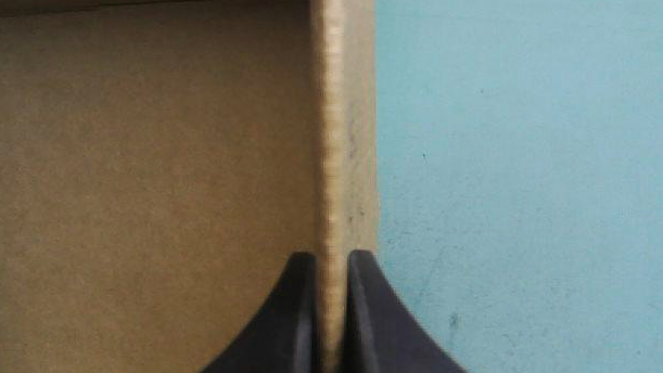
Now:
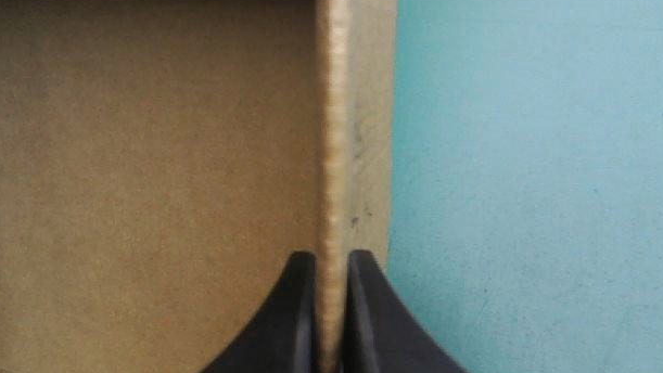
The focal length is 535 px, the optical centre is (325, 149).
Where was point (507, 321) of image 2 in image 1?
hidden
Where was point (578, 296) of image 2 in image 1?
[405, 242]
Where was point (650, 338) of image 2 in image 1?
[458, 273]
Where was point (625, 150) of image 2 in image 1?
[449, 121]
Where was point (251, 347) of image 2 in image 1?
on the gripper
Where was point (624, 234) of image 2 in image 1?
[444, 190]
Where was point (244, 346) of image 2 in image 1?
on the gripper
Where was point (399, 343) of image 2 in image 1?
on the gripper
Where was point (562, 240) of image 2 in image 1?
[395, 197]
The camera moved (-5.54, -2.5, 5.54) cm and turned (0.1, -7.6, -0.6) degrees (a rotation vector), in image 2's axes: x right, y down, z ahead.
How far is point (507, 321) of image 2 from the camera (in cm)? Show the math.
In image 1: hidden, so can't triangulate
Depth ≈ 39.4 cm
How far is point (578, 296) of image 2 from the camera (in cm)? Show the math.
In image 1: (405, 242)
Lens distortion: small
Corrected for the turn = (405, 242) rotated by (-0.1, 7.6, 0.6) degrees = (478, 247)
Shift in x = 478 - 578 = -100 px
Pixels from centre = 478 - 325 = 153 px
Depth = (focal length * move right - pixels from centre * move ahead) / shift = (535 * (-5.54) - 153 * 5.54) / (-100) = (-2963.9 - 847.62) / (-100) = -3811.52 / (-100) = 38.1 cm
